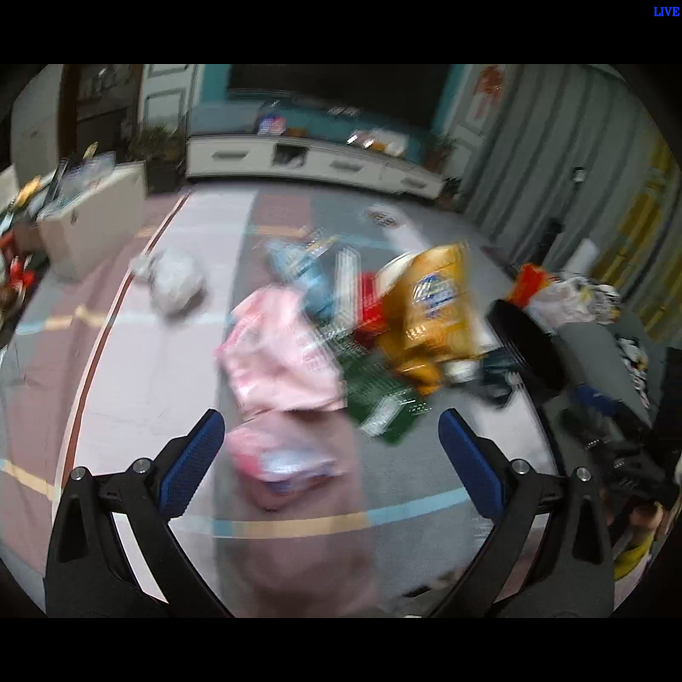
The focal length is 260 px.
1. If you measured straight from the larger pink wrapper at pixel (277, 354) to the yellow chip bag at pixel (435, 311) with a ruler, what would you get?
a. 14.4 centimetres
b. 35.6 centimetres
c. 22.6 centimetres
a
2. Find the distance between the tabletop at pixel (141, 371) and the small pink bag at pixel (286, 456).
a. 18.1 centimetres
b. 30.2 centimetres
a
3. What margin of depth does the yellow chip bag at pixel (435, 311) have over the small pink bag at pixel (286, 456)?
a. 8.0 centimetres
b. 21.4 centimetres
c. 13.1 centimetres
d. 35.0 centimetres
a
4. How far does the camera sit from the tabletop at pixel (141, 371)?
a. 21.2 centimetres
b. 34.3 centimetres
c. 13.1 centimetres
a
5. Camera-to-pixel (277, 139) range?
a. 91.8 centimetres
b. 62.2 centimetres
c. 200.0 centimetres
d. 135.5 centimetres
d
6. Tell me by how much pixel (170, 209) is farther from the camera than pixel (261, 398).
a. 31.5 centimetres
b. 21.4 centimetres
b
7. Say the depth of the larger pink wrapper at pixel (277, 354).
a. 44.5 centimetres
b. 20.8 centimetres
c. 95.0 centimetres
b
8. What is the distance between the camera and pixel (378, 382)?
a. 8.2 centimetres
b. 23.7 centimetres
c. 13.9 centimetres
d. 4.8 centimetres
b
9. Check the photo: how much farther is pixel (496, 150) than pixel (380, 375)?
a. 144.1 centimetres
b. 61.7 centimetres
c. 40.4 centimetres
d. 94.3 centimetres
a
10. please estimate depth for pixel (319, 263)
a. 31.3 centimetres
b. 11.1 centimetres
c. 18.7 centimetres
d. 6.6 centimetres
a
